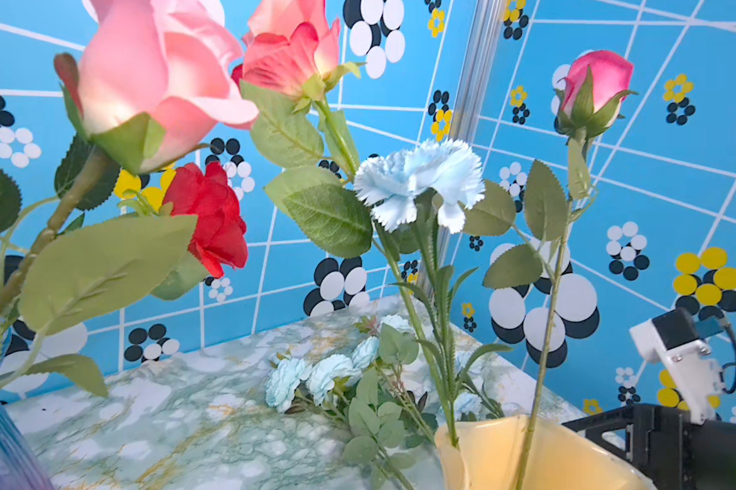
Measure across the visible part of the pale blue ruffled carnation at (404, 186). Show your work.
Actual size ≈ 7.2 cm
Opposite edges: (353, 186), (483, 186)
Size in pixels = 483 - 353 = 130 px
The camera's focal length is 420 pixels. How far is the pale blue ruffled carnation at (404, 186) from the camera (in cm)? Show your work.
Distance = focal length × actual size / size in pixels = 420 × 7.2 / 130 = 23.3 cm
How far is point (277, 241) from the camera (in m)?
0.688
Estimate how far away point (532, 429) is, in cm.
29.9
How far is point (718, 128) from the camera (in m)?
0.547
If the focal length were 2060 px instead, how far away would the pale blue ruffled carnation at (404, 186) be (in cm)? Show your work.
Distance = focal length × actual size / size in pixels = 2060 × 7.2 / 130 = 114.1 cm
